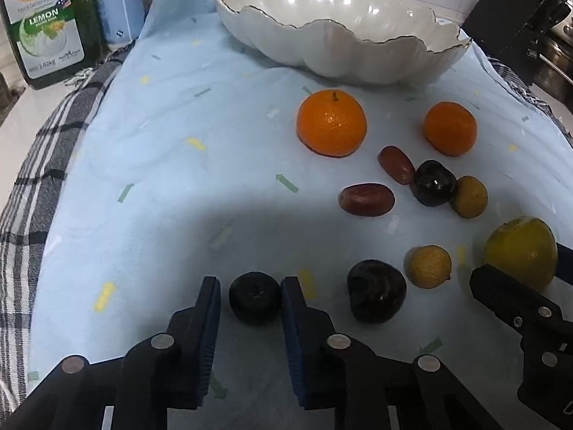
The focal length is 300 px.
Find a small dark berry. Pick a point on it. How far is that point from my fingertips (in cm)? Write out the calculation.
Where the fingertips would meet: pixel (249, 287), depth ≈ 13.1 cm
Small dark berry: pixel (254, 305), depth ≈ 11.4 cm
Ahead = object depth − fingertip depth = 11.4 − 13.1 = -1.7 cm
Right of the fingertips ≈ 0.2 cm
Down from the fingertips ≈ 0.3 cm
Total distance = √(ahead² + right² + down²) = √((-1.7)² + 0.2² + 0.3²) = 1.7 cm
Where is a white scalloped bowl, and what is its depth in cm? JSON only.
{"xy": [344, 28], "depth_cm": 17.2}
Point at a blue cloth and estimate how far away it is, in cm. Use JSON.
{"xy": [165, 150], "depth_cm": 18.9}
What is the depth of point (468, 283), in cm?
12.8
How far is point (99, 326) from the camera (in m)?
0.117
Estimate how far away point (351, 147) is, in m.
0.179
